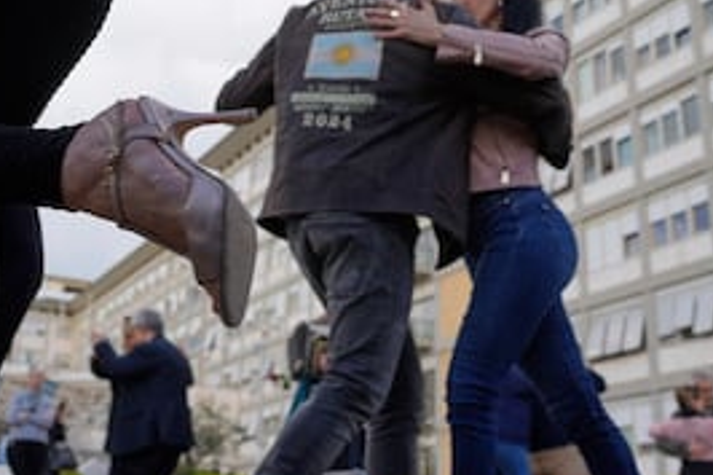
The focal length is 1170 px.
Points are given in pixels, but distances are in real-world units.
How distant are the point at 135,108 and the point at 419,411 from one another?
2439 millimetres

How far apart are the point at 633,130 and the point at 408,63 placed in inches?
1425

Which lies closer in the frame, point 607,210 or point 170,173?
point 170,173

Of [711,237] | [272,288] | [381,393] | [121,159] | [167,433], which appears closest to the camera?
[121,159]

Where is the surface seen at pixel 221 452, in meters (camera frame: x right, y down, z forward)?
(-5.76, 9.06, 49.58)

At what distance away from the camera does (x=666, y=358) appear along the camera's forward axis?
35218mm

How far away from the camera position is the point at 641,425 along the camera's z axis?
35432 millimetres

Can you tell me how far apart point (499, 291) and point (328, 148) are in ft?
2.07

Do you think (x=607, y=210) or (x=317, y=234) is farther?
(x=607, y=210)

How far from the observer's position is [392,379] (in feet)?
11.3

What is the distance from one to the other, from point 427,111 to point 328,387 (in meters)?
0.85

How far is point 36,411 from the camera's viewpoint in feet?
34.9

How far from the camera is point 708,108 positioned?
35.6 m

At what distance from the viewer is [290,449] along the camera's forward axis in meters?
3.10

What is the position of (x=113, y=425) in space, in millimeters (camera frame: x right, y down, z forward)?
(-1852, 1432, 8860)

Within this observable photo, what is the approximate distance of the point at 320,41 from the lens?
355 centimetres

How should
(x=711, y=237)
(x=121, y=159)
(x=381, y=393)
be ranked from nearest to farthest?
1. (x=121, y=159)
2. (x=381, y=393)
3. (x=711, y=237)

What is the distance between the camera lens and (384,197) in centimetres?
325

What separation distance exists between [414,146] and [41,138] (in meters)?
2.07

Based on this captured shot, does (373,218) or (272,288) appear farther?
(272,288)

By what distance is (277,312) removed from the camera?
6003 cm

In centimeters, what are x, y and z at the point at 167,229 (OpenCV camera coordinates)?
(-21, -1, 129)

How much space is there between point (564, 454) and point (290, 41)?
5578mm
